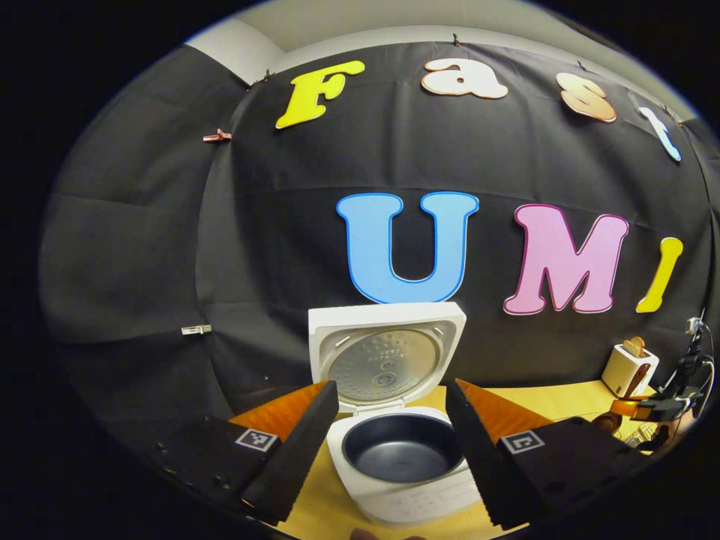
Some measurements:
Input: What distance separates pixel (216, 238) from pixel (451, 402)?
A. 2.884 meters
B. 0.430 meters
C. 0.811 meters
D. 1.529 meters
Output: C.
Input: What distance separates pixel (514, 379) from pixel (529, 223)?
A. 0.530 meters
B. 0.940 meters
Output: A.
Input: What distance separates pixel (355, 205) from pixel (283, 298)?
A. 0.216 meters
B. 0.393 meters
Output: B.
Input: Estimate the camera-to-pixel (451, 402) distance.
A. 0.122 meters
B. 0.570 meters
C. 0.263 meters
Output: A.
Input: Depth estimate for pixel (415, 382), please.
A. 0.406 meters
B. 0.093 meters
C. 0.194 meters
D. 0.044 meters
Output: A.
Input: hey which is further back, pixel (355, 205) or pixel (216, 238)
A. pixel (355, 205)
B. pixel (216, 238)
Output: B.
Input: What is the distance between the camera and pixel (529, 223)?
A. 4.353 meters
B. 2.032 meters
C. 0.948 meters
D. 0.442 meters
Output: D.
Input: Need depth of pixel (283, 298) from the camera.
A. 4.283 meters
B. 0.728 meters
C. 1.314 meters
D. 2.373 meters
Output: B.
